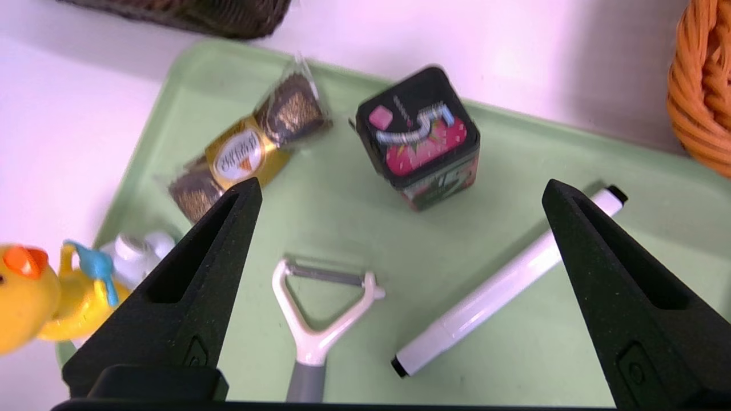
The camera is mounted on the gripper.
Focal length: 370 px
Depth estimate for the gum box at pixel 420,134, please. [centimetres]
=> 15.2 cm.
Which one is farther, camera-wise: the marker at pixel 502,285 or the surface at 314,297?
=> The surface at 314,297, I'd say.
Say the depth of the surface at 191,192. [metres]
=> 0.232 m or so.
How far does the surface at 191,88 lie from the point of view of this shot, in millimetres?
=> Roughly 286 mm from the viewpoint.
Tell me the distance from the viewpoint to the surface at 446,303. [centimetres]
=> The surface at 446,303 sits about 21.7 cm away.
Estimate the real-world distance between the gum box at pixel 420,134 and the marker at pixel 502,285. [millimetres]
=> Approximately 97 mm.
